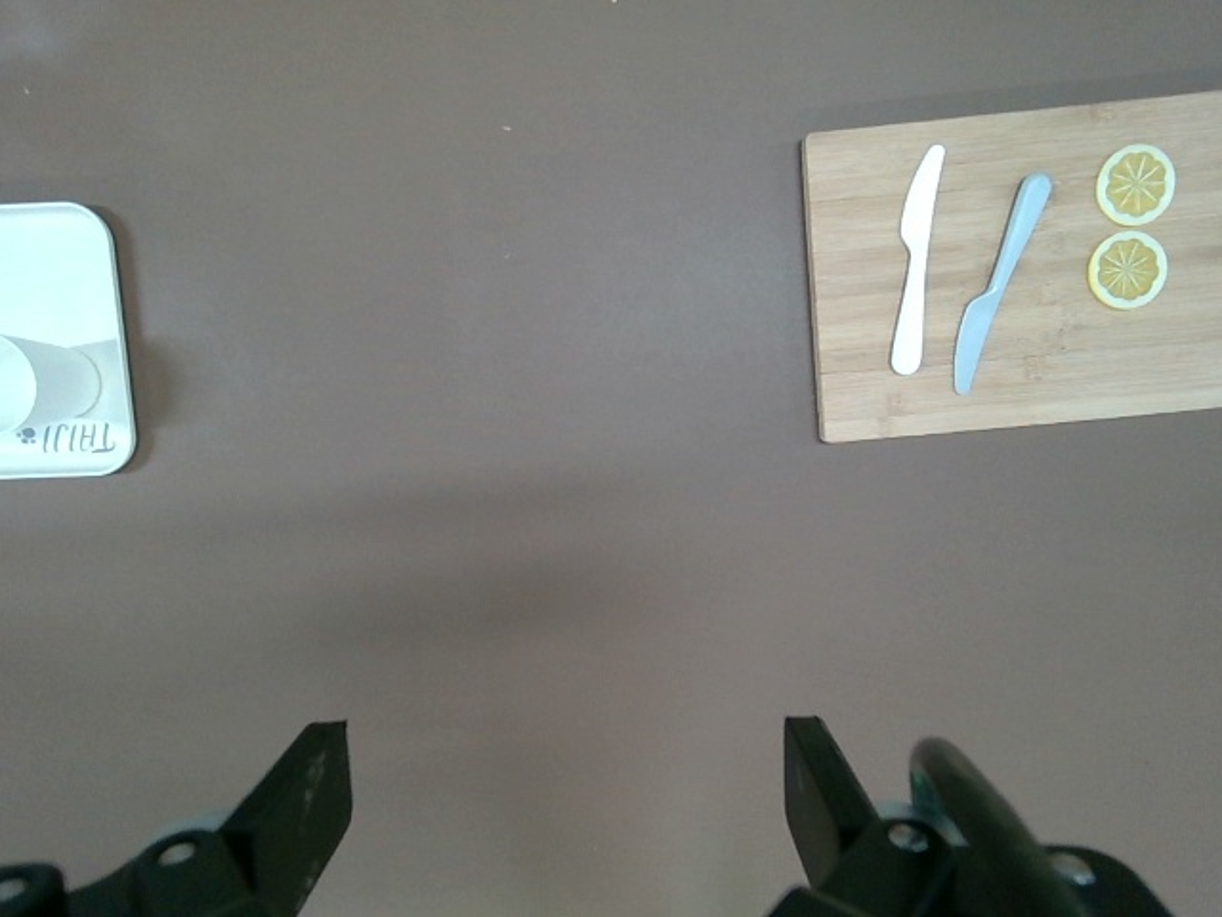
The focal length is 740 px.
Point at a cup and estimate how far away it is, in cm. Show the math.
Pixel: (48, 383)
Opposite edges: (50, 344), (50, 423)
Span in pixels = 423 - 344 = 79 px
Physical span ~ 6.2 cm
Depth = focal length * physical span / span in pixels = 740 * 6.2 / 79 = 58.1 cm
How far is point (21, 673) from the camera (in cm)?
65.0
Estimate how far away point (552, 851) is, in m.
0.656
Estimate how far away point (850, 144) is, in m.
0.567
